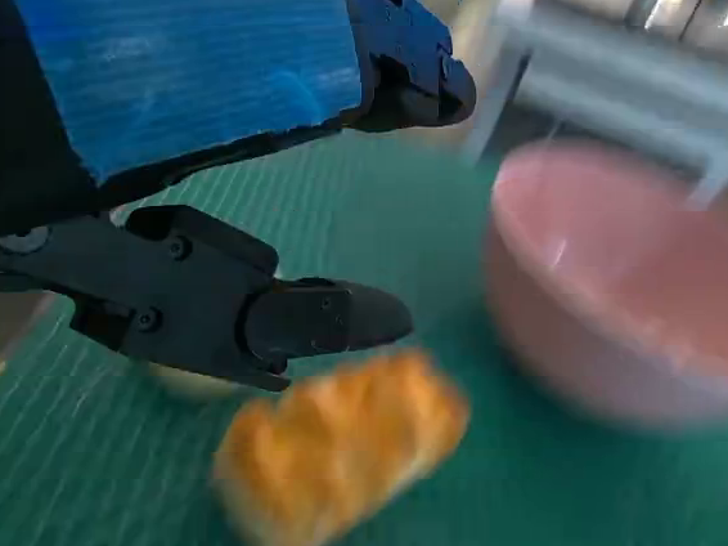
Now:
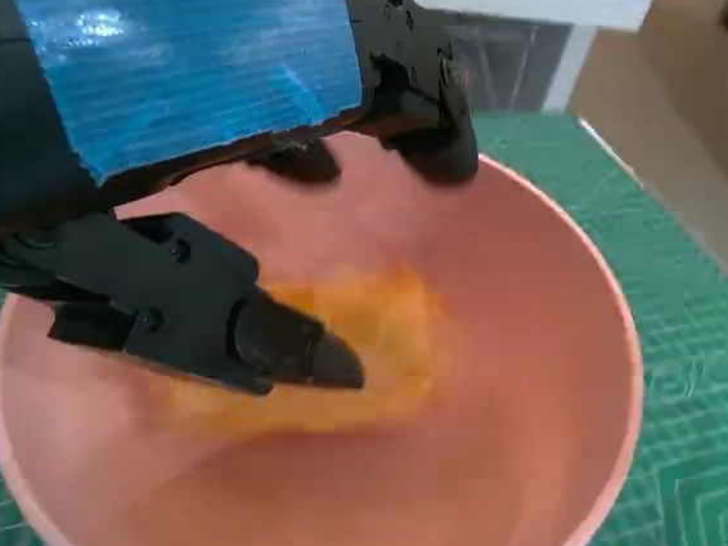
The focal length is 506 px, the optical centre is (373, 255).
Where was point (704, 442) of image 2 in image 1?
out of view
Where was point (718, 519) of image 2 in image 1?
out of view
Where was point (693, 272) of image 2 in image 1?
out of view
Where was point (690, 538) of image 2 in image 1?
out of view
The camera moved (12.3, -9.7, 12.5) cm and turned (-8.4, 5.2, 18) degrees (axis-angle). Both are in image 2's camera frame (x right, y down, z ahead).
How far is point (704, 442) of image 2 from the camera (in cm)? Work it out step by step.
In image 1: out of view, so can't triangulate
Depth by eye ≈ 24.0 cm
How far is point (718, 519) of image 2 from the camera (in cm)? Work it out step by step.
In image 1: out of view, so can't triangulate
Depth by eye ≈ 21.6 cm
